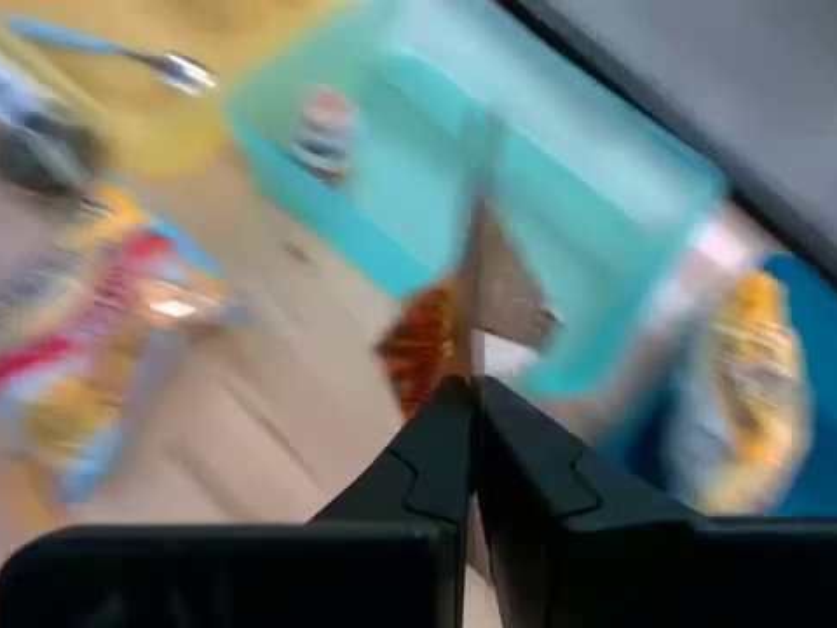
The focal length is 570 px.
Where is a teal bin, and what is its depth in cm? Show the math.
Pixel: (600, 217)
Opposite edges: (380, 287), (552, 52)
Size in pixels = √((552 - 380)² + (287 - 52)²) = 291 px
Real size ≈ 19.0 cm
Depth = focal length · real size / size in pixels = 570 · 19.0 / 291 = 37.2 cm
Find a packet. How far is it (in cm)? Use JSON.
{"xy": [740, 426], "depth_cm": 27.2}
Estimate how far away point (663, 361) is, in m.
0.374
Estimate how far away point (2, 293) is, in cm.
27.3
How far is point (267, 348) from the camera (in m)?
0.327
